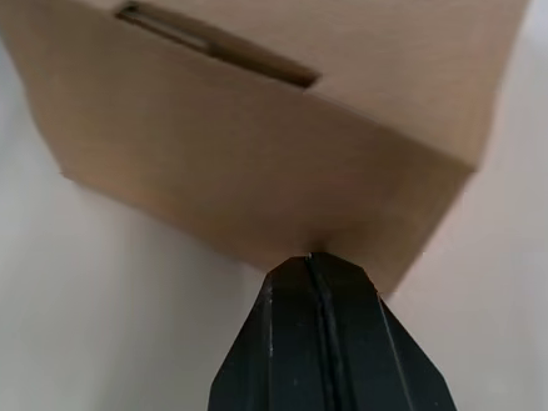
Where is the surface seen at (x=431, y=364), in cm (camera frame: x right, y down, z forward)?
(2.0, 2.0, 6.2)

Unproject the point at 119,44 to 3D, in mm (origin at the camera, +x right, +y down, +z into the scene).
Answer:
(-22, -23, 71)

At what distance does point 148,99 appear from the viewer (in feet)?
0.254

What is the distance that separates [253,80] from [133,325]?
61 millimetres

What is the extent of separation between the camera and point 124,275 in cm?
10.8

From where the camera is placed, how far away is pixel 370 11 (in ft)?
0.247

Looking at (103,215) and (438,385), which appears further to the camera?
(103,215)

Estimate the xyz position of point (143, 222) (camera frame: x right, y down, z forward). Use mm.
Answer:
(-30, 4, 113)

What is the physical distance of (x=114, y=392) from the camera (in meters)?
0.096

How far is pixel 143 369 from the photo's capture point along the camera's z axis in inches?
3.87

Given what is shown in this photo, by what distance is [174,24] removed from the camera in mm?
68

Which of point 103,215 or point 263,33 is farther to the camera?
point 103,215

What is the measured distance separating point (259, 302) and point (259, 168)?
0.070 ft

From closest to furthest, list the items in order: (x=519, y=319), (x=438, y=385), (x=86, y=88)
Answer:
(x=438, y=385) → (x=86, y=88) → (x=519, y=319)

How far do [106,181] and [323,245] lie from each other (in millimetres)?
52

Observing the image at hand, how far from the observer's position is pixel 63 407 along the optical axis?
0.311 feet

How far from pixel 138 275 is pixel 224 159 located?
0.137 feet

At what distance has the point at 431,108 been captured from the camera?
66mm

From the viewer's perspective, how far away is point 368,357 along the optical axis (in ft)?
0.199

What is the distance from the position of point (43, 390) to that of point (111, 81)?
62mm

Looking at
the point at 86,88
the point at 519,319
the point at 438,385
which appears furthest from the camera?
the point at 519,319

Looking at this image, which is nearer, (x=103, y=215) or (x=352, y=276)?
(x=352, y=276)

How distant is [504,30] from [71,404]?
0.102 metres
